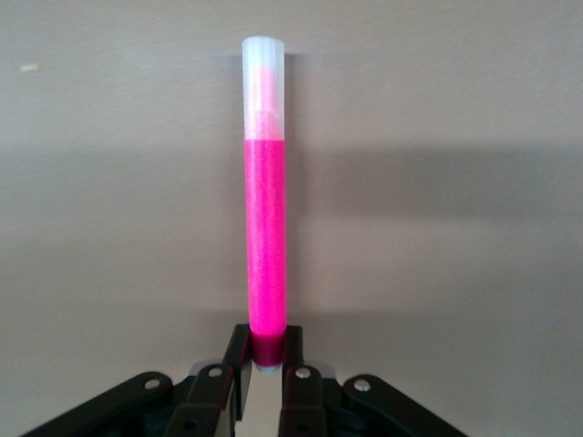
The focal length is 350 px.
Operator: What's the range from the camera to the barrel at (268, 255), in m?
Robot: 0.134
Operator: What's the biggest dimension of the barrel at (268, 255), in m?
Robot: 0.090
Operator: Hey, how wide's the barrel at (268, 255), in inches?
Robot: 0.6
